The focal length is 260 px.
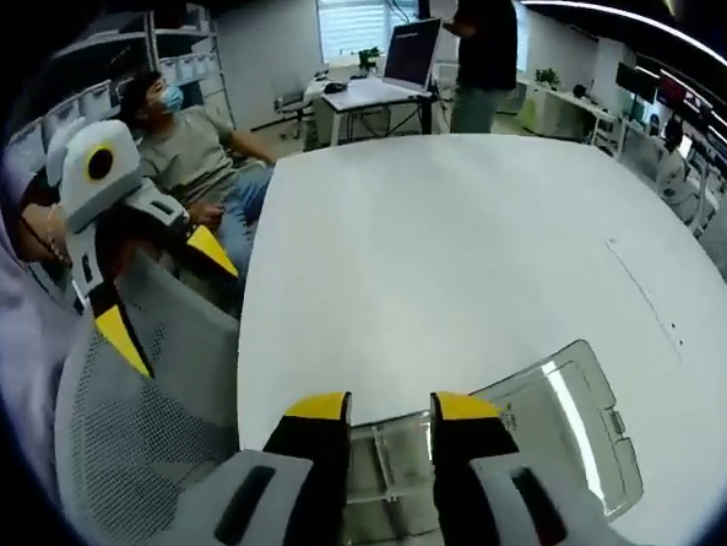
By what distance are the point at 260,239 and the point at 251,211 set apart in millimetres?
643

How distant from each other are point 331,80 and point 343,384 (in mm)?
2563

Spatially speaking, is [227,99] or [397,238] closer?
[397,238]

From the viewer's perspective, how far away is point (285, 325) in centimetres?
27.4

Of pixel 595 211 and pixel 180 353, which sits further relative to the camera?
pixel 595 211

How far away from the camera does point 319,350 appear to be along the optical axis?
9.86 inches

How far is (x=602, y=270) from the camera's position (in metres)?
0.267

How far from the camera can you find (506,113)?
3.326 meters

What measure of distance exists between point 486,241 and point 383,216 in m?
0.156

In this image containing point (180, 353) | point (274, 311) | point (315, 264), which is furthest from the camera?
point (315, 264)

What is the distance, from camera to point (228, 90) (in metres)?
2.978

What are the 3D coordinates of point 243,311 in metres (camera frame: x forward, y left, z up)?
(0.293, 0.149, -0.046)

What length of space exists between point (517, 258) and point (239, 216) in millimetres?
879

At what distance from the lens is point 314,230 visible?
379mm

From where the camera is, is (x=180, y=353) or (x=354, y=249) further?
(x=354, y=249)

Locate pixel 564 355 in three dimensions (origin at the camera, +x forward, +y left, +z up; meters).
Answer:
(0.147, -0.154, -0.063)

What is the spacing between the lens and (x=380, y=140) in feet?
2.017

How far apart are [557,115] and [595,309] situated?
3927 mm

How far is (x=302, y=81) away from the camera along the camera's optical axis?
10.380ft

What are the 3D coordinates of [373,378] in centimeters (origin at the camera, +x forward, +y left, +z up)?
(22.6, -0.8, -9.8)

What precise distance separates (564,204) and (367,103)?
52.1 centimetres

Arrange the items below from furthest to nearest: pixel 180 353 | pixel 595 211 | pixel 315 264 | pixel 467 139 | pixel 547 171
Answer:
pixel 467 139, pixel 547 171, pixel 595 211, pixel 315 264, pixel 180 353

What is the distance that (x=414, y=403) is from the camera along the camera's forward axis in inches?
8.07
